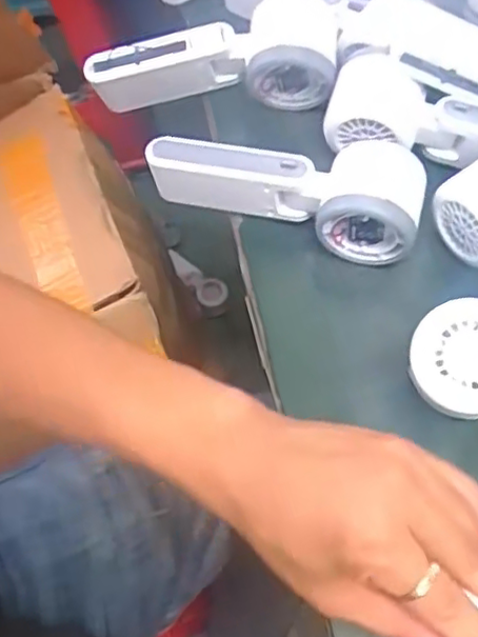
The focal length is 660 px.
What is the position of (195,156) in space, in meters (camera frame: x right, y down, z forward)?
(-0.026, -0.099, 0.409)

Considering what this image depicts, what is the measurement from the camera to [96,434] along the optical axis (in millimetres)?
328

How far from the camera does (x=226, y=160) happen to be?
0.403 meters

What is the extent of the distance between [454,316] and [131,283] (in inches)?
15.19

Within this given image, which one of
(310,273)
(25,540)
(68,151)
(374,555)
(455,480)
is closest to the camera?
(374,555)

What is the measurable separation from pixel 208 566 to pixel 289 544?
12.24 inches

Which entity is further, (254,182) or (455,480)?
(254,182)

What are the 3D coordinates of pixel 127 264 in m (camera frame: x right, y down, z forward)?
(-0.107, -0.052, 0.647)

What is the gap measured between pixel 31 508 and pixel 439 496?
332 millimetres

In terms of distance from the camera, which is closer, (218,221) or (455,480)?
(455,480)

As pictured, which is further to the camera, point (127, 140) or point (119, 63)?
point (127, 140)

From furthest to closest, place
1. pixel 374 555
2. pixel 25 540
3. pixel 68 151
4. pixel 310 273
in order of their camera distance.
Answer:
pixel 68 151 → pixel 25 540 → pixel 310 273 → pixel 374 555

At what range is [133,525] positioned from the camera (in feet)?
1.626

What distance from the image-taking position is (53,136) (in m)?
0.707

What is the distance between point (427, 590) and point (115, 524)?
283 millimetres

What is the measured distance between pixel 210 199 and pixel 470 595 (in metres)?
0.269

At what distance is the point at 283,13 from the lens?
438 millimetres

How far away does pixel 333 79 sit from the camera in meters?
0.431

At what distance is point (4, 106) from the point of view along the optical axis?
78.8cm

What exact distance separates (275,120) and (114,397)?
27.9 cm

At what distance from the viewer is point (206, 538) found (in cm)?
55.3

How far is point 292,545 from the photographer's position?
11.01 inches

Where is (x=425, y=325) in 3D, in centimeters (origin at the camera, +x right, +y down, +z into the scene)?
(9.5, 0.4, 33.0)
